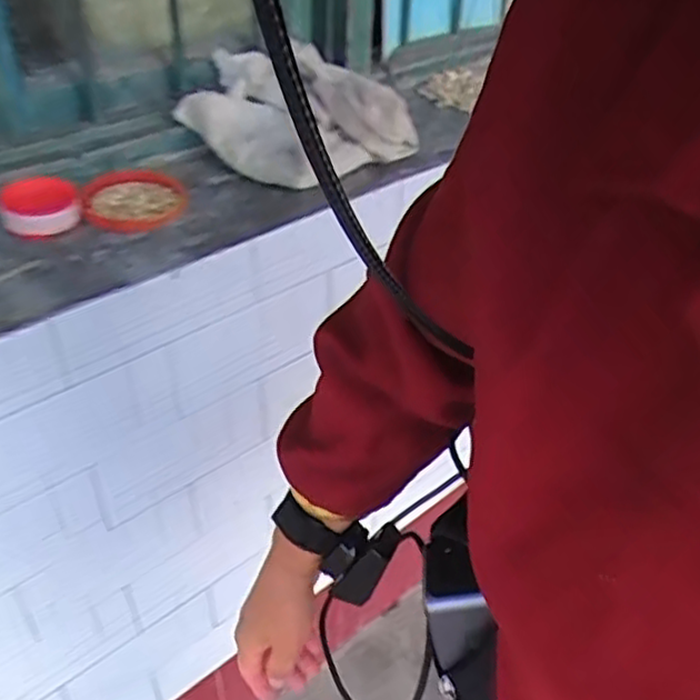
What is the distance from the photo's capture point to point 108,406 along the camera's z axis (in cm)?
66.9

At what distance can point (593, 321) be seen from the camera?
0.222 metres

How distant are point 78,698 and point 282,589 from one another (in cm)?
47.6

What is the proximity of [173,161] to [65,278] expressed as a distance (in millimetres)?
223

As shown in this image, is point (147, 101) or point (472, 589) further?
point (147, 101)

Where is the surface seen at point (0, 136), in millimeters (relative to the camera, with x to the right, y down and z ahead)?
(-333, -204, 688)

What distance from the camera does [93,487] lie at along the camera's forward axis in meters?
0.709

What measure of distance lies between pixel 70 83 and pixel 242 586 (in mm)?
659

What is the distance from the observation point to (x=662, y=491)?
0.206 meters

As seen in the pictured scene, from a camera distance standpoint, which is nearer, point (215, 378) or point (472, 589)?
point (472, 589)

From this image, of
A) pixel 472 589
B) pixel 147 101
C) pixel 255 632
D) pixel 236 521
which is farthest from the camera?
pixel 236 521

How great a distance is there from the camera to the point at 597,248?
0.224m

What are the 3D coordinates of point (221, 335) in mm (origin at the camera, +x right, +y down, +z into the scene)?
(-129, -15, 724)

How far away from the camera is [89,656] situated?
0.833m

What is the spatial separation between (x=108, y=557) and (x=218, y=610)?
0.252m

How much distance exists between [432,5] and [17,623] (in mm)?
933

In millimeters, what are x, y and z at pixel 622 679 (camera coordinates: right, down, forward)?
(80, 97, 212)

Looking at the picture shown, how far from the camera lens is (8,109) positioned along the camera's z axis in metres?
0.691

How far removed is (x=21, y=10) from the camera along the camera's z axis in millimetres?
684

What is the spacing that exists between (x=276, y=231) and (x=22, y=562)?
400mm

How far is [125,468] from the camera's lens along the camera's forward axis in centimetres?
72.7

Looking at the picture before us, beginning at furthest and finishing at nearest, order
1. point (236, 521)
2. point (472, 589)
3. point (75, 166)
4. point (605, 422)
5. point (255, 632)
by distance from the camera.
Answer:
1. point (236, 521)
2. point (75, 166)
3. point (255, 632)
4. point (472, 589)
5. point (605, 422)
